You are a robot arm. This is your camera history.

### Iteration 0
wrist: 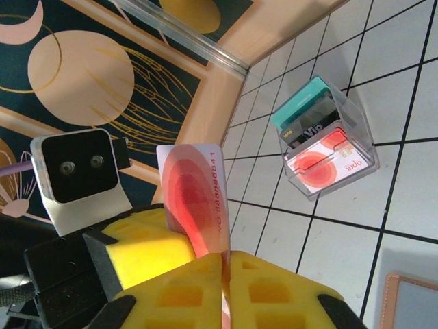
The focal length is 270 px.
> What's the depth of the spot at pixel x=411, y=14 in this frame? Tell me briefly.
Depth: 350 mm.

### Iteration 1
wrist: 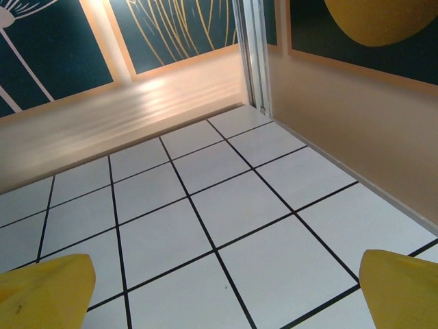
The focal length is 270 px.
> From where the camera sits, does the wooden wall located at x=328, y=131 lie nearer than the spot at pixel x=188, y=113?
yes
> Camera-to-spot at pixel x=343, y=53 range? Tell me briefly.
About 359 mm.
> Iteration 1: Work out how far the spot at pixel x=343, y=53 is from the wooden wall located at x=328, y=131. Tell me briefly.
122 mm
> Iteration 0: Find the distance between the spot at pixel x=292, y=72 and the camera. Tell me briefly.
569 mm or so.
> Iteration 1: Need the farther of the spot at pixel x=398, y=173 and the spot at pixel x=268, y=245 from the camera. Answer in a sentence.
The spot at pixel x=398, y=173 is further away.
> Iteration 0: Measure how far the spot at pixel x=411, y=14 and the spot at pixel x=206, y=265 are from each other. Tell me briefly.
Just about 436 mm.
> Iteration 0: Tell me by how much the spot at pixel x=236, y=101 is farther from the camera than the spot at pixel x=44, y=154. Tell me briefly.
Around 652 mm, I think.
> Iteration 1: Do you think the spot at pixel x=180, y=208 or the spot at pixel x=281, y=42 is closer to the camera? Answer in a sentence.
The spot at pixel x=180, y=208 sits closer.
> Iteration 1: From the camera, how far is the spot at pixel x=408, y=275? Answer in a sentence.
It's 70 mm away.
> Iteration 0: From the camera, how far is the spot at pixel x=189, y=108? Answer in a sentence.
The depth is 817 mm.
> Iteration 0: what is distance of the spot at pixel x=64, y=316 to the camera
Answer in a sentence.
I'd estimate 142 mm.
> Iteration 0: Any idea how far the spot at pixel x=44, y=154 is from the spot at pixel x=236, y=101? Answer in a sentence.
That's roughly 696 mm.
